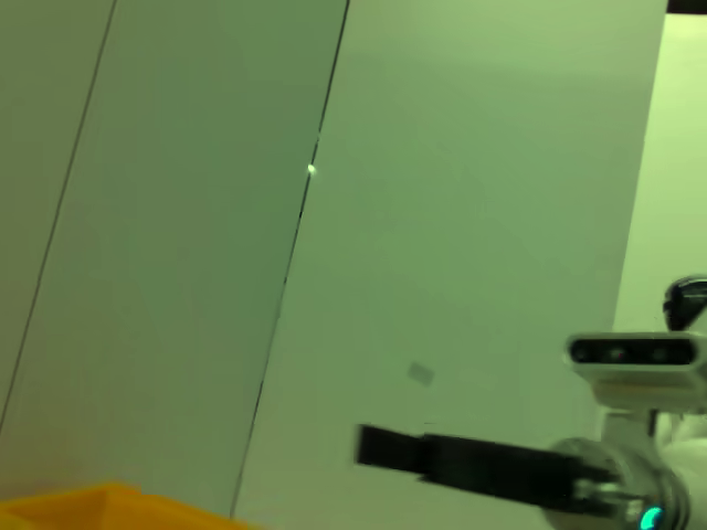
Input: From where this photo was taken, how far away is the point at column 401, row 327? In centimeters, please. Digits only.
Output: 82.4
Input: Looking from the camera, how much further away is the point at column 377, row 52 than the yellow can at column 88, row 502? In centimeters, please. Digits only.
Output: 34.7
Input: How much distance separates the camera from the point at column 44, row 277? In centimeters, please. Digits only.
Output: 49.4
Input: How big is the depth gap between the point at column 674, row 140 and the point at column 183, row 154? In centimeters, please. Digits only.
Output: 200.3
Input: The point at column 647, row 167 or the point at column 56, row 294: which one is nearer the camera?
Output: point at column 56, row 294
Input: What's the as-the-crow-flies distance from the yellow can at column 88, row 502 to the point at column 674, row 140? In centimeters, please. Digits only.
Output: 264.1
